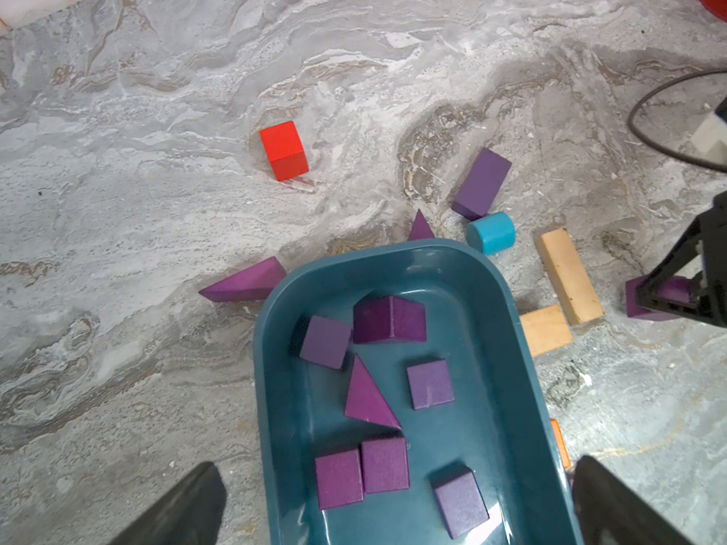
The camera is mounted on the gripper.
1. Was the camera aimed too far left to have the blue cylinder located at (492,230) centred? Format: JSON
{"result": "yes"}
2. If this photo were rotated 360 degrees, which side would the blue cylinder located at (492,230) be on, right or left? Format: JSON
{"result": "right"}
